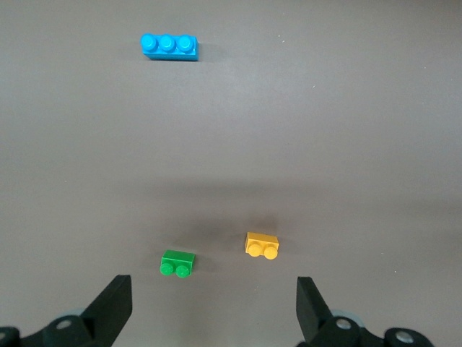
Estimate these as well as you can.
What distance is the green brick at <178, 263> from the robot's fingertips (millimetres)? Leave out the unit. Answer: 422
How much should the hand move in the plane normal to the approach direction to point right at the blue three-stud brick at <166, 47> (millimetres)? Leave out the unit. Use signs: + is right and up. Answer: -105, 256
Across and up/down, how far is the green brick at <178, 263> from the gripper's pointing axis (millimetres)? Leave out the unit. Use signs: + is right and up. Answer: -100, -146
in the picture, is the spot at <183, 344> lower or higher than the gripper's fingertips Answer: lower
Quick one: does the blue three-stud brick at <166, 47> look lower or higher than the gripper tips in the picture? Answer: higher
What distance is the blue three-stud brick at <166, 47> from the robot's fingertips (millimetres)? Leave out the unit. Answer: 437
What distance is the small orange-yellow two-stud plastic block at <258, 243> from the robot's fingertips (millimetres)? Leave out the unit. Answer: 403
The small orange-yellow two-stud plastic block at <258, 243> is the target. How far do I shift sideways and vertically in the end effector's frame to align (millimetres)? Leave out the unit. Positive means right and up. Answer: 60, -105
